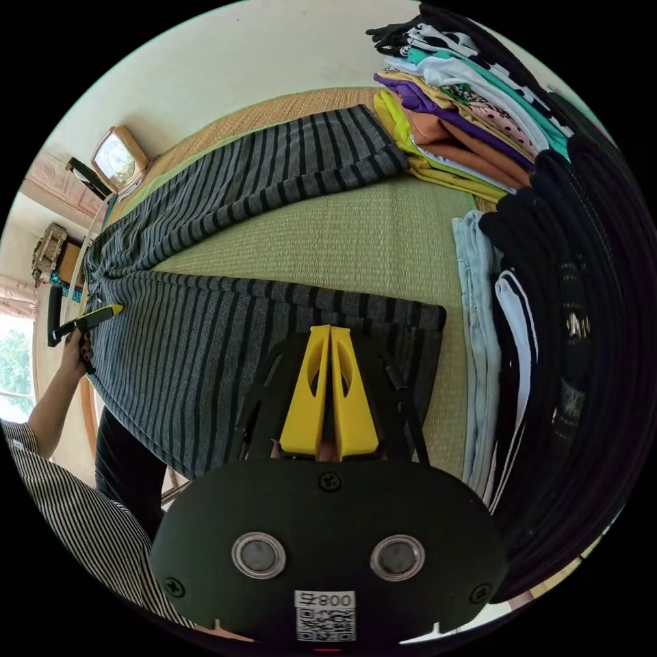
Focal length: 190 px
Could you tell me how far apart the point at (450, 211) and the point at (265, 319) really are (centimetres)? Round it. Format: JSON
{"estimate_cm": 25}
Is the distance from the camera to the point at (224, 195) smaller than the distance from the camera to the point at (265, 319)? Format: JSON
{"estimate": false}
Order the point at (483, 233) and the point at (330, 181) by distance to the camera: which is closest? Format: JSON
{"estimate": "point at (483, 233)"}
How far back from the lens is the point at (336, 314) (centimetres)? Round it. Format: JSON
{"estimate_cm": 18}
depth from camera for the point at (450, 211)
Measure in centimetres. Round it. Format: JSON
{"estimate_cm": 18}
